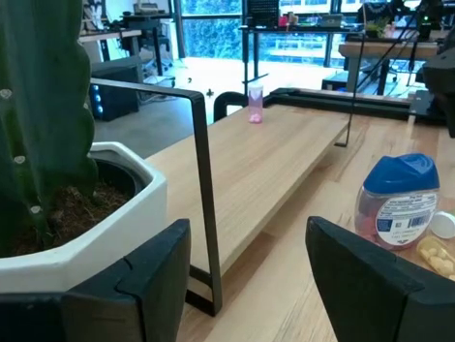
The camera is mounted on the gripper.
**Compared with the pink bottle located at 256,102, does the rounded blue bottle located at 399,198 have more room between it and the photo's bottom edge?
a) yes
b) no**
b) no

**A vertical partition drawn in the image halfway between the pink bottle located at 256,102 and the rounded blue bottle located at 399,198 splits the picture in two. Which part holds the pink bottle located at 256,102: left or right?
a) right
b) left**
b) left

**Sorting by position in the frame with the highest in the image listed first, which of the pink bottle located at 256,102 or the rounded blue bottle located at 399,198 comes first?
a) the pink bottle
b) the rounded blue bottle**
a) the pink bottle

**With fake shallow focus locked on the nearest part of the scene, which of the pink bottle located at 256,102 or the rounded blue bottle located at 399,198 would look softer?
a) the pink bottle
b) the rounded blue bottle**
a) the pink bottle

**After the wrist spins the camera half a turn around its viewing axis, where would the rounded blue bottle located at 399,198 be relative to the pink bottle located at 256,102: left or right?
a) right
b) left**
b) left

